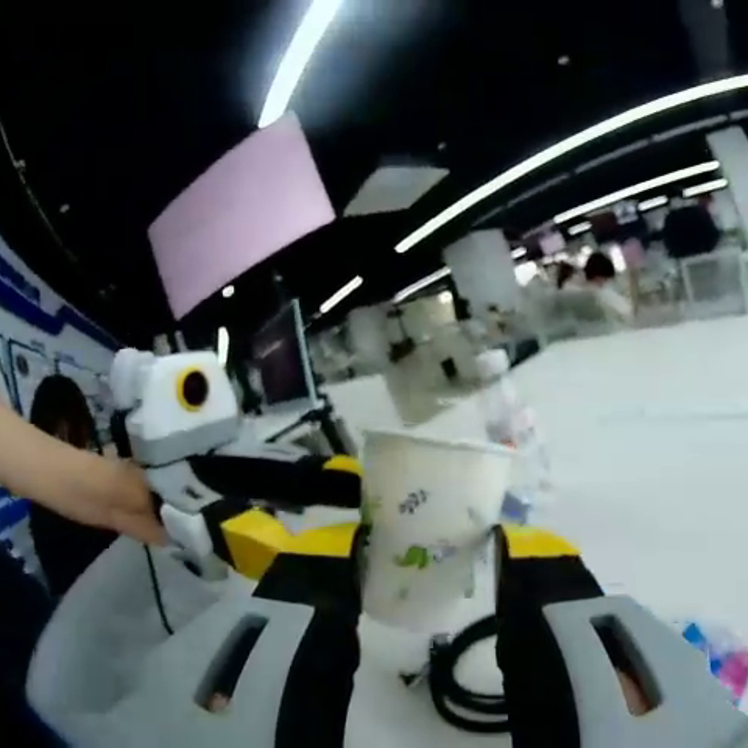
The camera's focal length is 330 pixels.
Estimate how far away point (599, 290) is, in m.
2.001
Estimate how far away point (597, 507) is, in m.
0.292
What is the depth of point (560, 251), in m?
3.135
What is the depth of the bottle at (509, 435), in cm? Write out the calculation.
Actual size ≈ 4.7 cm
Edges: (491, 439), (534, 431)
Apparent size = √((534 - 491)² + (439 - 431)²) = 44 px
Distance = focal length · actual size / apparent size = 330 · 4.7 / 44 = 35.2 cm
